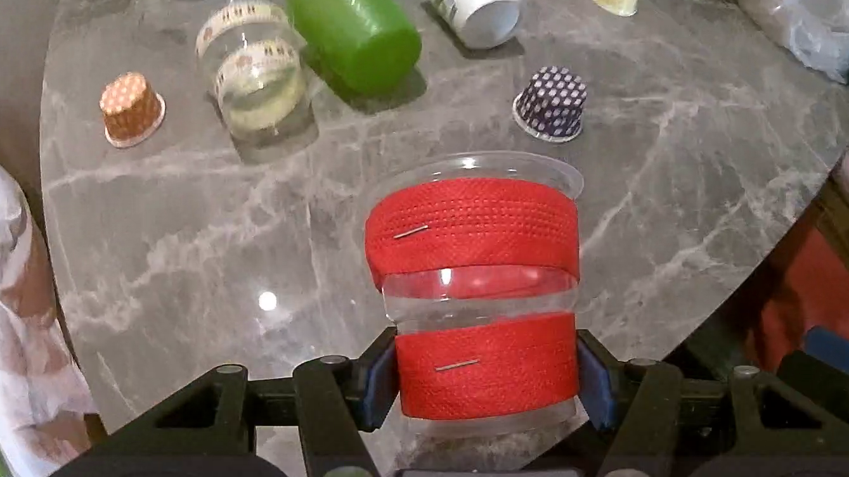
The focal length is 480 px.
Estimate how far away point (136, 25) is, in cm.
29.6
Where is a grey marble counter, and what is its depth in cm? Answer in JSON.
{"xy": [677, 175], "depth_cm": 30.8}
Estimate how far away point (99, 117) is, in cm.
24.2
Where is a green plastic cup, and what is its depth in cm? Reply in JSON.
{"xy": [354, 33], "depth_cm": 25.0}
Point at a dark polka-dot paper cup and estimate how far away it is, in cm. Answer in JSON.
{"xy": [550, 102], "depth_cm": 27.9}
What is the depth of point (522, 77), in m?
0.328
